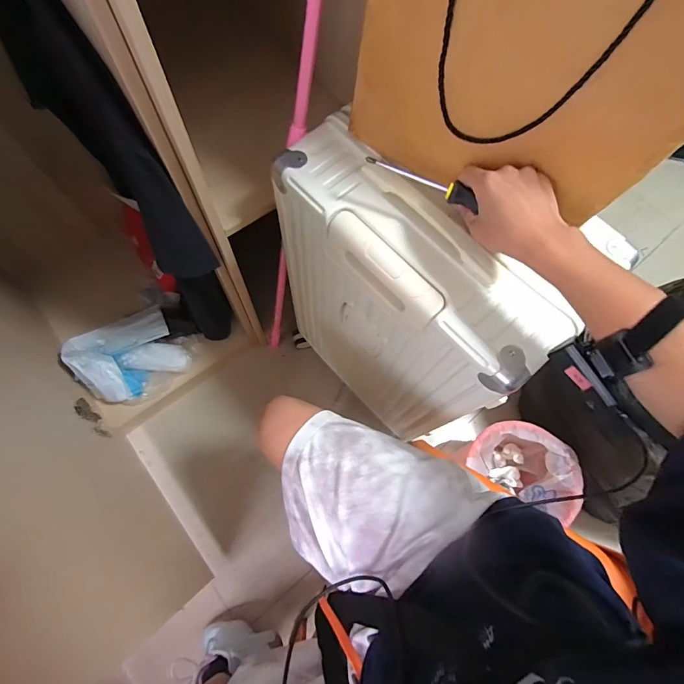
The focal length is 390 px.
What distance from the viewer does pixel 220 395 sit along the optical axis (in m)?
1.067

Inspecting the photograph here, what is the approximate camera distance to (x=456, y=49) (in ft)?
1.182

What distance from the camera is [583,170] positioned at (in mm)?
379

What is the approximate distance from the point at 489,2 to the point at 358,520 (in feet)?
1.782

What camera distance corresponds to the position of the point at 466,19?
0.341 m

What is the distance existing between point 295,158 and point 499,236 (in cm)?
28.4

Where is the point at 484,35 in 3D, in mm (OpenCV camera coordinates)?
(123, -266, 339)

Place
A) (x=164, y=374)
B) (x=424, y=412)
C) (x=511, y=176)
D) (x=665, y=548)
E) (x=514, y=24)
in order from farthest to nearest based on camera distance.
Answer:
(x=164, y=374)
(x=424, y=412)
(x=511, y=176)
(x=514, y=24)
(x=665, y=548)

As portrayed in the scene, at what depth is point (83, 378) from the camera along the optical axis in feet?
2.984

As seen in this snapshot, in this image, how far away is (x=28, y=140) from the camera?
2.791ft

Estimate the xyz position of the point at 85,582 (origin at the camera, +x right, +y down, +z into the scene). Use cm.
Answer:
(-39.9, 37.3, 60.8)

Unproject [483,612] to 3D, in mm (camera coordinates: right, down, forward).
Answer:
(134, 257, 371)

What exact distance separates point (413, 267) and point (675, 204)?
1.465 metres

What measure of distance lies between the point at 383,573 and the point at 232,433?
68.3 cm

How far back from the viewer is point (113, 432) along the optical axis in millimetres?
898

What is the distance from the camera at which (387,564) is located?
1.550 feet

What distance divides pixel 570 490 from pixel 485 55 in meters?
0.816

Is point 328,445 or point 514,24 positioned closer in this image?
point 514,24

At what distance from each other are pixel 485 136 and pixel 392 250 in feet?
0.488

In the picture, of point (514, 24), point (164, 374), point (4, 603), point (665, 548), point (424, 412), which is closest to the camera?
point (665, 548)

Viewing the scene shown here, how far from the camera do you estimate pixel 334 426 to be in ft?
1.819

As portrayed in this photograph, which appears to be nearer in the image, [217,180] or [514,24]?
[514,24]
